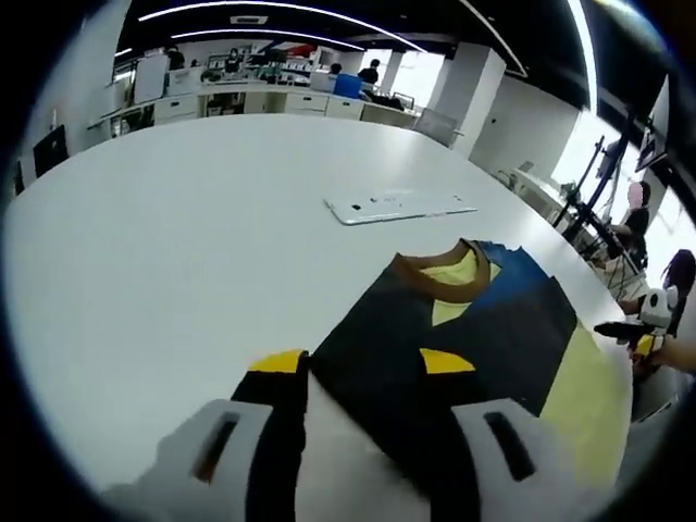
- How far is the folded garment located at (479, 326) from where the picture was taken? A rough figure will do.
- about 0.17 meters
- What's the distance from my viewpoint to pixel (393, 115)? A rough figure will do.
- about 2.28 meters
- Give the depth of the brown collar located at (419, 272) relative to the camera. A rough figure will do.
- about 0.20 meters
